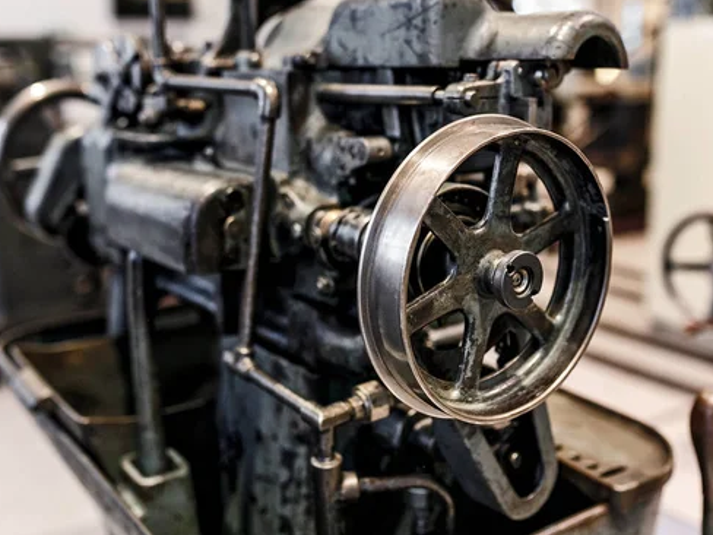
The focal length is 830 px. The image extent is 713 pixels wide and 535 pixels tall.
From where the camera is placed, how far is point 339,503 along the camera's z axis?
38.2 inches

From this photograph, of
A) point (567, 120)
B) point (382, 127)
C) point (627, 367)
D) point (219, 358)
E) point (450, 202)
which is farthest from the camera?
point (567, 120)

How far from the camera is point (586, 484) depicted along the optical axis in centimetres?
112

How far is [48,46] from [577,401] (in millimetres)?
2649

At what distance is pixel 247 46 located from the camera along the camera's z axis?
1338mm

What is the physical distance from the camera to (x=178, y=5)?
3.95m

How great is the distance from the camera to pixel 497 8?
1.24m

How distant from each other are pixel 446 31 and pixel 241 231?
0.38 metres

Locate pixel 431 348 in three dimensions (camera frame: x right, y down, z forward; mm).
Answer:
(90, 97, 989)

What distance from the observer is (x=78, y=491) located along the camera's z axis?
215 cm

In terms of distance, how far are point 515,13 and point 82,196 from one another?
1.05m

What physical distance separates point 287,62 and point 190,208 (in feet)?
0.79

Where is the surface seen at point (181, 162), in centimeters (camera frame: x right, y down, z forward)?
(-29, -17, 137)

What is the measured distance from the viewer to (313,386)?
1141 mm

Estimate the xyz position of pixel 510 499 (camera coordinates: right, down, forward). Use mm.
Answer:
(194, 291, 1046)

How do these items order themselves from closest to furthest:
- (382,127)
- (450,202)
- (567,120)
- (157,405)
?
(450,202) → (382,127) → (157,405) → (567,120)

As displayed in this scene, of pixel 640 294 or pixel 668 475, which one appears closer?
pixel 668 475

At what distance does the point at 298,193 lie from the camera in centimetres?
113

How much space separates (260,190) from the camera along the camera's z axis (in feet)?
3.53

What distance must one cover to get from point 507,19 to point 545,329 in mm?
379

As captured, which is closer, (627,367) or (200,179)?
(200,179)

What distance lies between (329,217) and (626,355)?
2212 mm

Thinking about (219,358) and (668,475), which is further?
(219,358)
